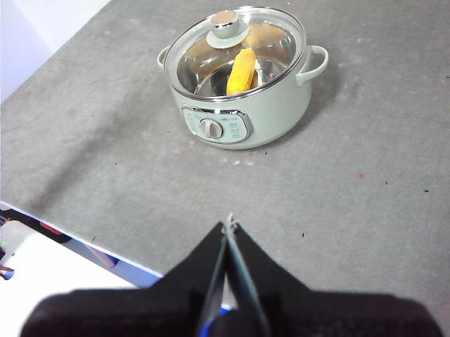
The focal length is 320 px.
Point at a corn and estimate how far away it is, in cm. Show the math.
Location: (242, 70)
Opposite edges: (231, 70), (253, 75)
Apparent size = sqrt((253 - 231)^2 + (75 - 70)^2) = 23 px
True size: about 3.7 cm
Depth = focal length * true size / apparent size = 320 * 3.7 / 23 = 51.5 cm
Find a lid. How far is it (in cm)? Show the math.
Location: (242, 53)
Opposite edges: (164, 68), (305, 38)
Apparent size = sqrt((305 - 164)^2 + (68 - 38)^2) = 144 px
True size: about 23.8 cm
Depth = focal length * true size / apparent size = 320 * 23.8 / 144 = 52.9 cm
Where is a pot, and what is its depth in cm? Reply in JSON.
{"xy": [242, 116], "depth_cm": 48.0}
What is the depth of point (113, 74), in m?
0.807
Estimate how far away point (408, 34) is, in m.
0.640
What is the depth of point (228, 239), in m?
0.112
